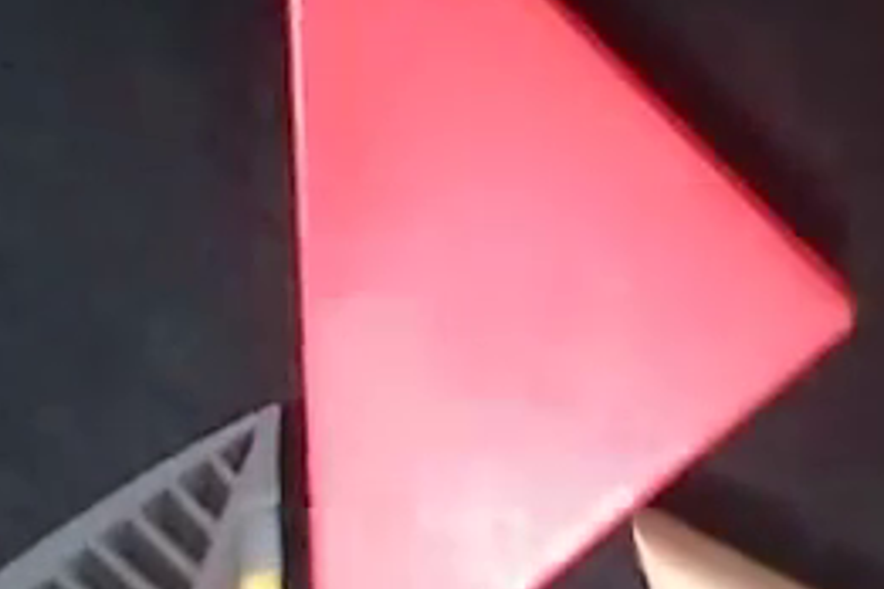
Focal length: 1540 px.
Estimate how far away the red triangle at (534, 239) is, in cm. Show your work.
Actual span ≈ 4.2 cm
Edge pixels: (301, 250), (785, 229)
Apparent span = √((785 − 301)² + (250 − 229)²) = 484 px
Depth = focal length × actual span / apparent span = 1540 × 4.2 / 484 = 13.4 cm
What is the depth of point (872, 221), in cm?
13.1
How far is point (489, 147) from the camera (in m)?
0.132
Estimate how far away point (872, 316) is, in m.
0.134
